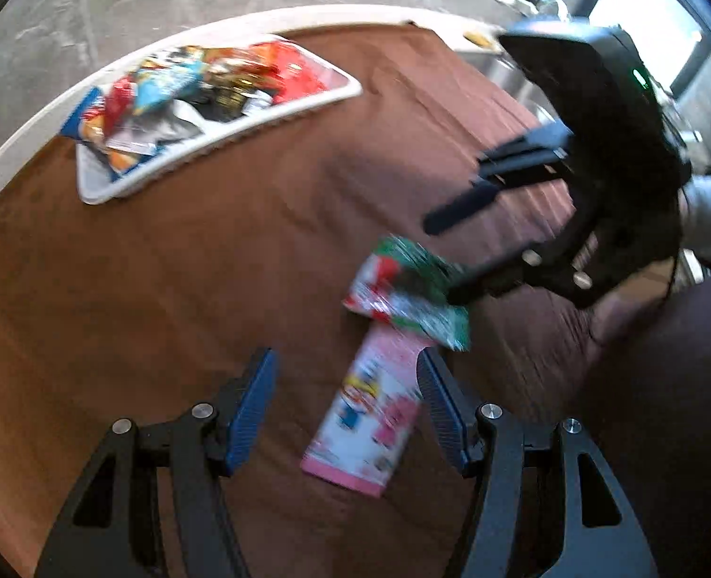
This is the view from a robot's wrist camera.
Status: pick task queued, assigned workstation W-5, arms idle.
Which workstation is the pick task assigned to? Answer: The pick task is assigned to workstation W-5.
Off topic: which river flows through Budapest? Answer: The Danube
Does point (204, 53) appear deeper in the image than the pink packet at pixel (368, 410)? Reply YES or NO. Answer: YES
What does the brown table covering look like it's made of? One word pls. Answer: Fabric
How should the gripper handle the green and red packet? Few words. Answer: Gently, without crushing it
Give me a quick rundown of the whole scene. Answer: A table with a brown covering holds a white tray full of colorful shiny packets near the far edge. Two more packets, one pink with cartoon figures and one green and red, lie closer to the camera. Black gripper fingers with blue pads show at the bottom, and another black gripper reaches in from the right.
